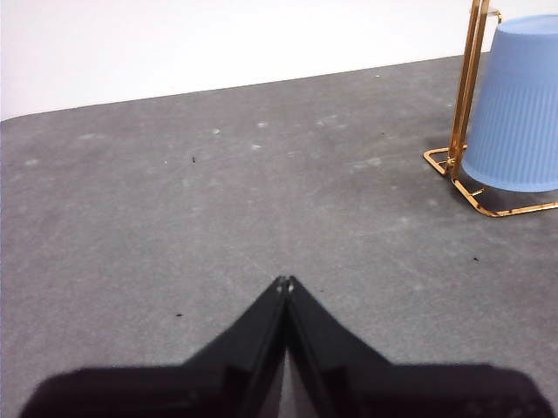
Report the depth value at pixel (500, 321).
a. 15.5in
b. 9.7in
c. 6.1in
b

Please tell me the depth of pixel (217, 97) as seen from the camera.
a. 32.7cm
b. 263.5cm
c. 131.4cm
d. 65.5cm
d

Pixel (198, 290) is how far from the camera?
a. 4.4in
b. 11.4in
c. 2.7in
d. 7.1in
b

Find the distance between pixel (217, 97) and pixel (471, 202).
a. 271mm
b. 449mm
b

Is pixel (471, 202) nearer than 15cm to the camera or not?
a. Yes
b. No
b

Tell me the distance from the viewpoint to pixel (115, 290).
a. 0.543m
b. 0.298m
b

